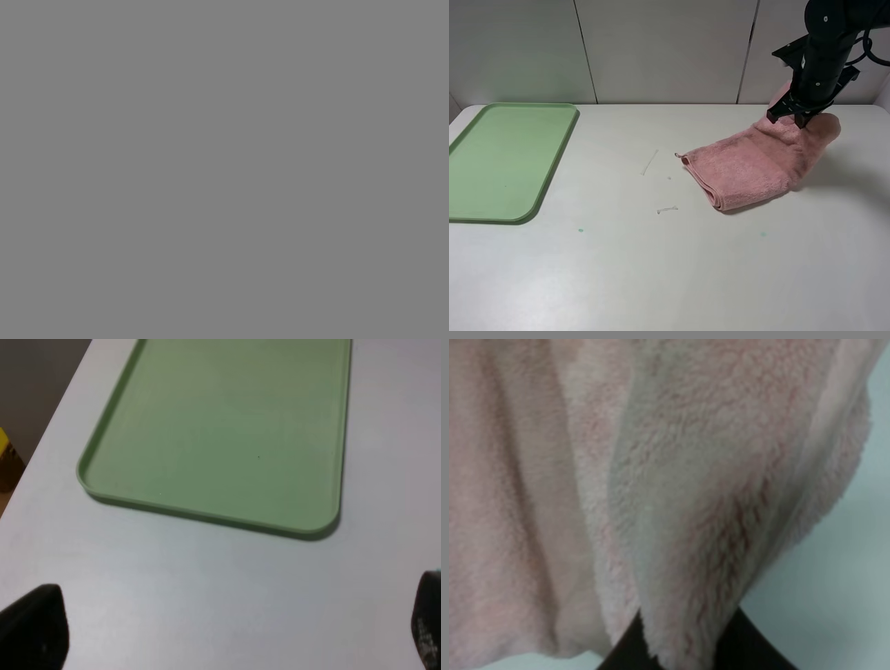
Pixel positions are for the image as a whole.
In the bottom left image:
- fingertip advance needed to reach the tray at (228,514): 0.251 m
